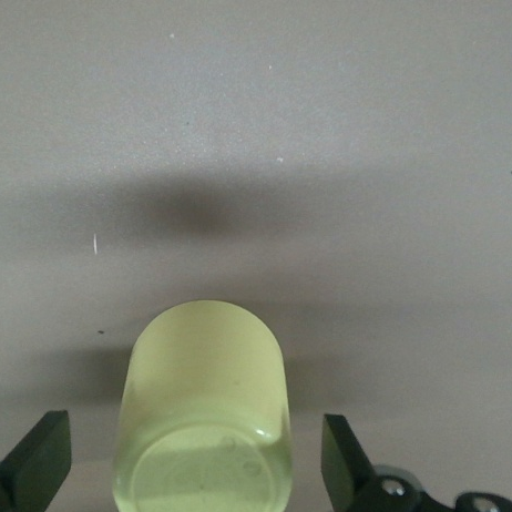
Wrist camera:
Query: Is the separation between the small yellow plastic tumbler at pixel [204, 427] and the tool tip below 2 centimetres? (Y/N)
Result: N
